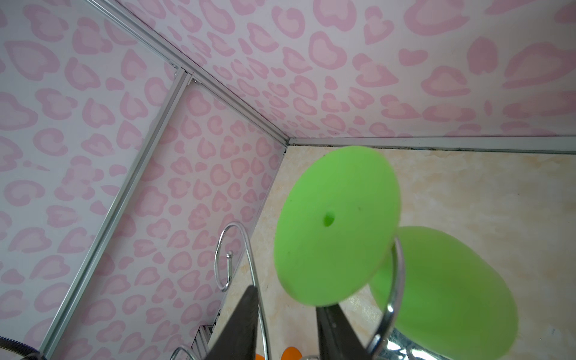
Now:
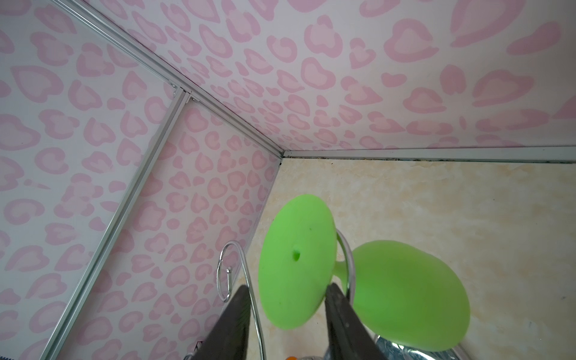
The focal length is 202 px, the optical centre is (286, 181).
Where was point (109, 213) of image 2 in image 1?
[110, 197]
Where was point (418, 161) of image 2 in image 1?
[433, 150]
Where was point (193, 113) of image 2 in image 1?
[195, 95]
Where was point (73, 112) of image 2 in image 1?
[71, 91]
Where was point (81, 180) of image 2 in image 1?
[81, 162]
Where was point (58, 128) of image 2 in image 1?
[56, 108]
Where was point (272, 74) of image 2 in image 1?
[277, 53]
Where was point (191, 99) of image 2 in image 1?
[193, 81]
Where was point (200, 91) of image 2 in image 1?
[202, 72]
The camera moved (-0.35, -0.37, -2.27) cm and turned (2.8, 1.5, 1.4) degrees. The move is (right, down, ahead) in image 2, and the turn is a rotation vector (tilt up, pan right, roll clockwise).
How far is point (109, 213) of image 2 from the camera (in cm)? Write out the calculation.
In image 1: (110, 197)
Lens distortion: small
Without the rotation = (110, 197) rotated by (-2.8, -1.5, -1.4) degrees = (100, 212)
Disparity in x = 100 − 109 = -9 px, too small to triangulate
Depth ≈ 54.8 cm
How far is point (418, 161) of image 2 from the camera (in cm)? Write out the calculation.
In image 1: (433, 150)
Lens distortion: small
Without the rotation = (433, 150) rotated by (-2.8, -1.5, -1.4) degrees = (423, 157)
Disparity in x = 423 − 418 = 5 px, too small to triangulate
Depth ≈ 42.9 cm
